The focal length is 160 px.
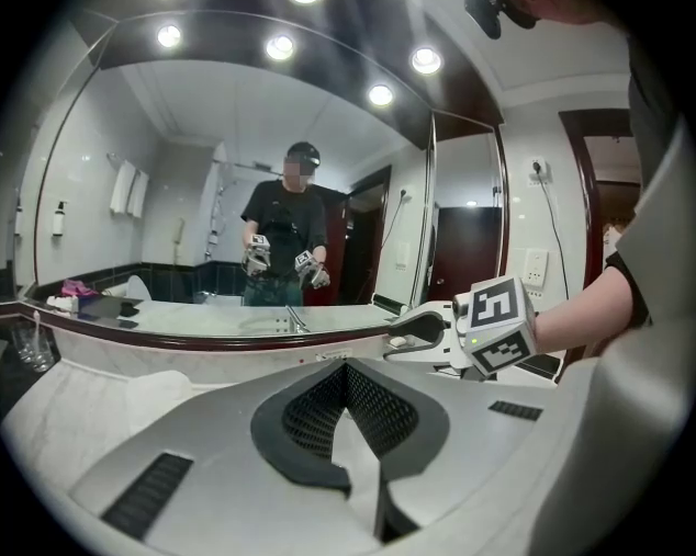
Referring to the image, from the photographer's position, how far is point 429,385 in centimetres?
6.9

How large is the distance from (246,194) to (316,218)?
147.8 centimetres

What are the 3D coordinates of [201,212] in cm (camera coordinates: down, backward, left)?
(-63.2, -120.1, 140.4)

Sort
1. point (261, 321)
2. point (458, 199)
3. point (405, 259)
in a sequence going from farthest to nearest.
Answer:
point (458, 199) → point (405, 259) → point (261, 321)

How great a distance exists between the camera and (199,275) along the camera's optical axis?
4.624ft

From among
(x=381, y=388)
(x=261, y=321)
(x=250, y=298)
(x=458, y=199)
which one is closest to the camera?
(x=381, y=388)

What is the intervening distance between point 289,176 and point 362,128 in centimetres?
74.9

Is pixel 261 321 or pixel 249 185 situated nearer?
pixel 261 321

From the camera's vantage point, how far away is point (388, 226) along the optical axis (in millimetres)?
1218

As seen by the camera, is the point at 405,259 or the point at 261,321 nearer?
the point at 261,321

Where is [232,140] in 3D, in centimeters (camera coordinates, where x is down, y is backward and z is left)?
(-132.2, -109.9, 110.7)

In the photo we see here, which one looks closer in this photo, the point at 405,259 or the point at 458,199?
the point at 405,259

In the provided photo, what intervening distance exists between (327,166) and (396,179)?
88.8 centimetres

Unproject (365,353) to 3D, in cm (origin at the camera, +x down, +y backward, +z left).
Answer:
(24.9, -51.4, -5.6)

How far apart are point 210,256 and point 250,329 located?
1757mm

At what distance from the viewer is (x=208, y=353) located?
0.276m

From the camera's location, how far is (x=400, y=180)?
44.20 inches

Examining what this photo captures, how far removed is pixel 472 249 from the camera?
1542 mm

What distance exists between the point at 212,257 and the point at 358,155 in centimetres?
207.9

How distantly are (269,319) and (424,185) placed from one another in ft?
3.933

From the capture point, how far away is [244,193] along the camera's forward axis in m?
1.750

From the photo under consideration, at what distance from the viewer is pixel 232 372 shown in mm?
309

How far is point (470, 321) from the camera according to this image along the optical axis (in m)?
0.148
